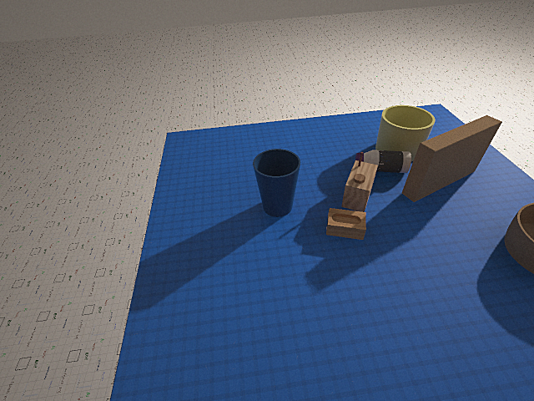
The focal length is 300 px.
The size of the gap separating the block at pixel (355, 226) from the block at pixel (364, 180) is 2.4 cm.
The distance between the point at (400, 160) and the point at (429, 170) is 9.0 cm.
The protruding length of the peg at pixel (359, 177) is 0.7 cm.
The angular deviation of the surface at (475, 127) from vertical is 89 deg.
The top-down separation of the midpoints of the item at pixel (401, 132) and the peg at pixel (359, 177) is 21.6 cm.
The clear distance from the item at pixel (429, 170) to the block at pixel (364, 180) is 5.6 cm.
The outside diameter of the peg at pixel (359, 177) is 2.0 cm.
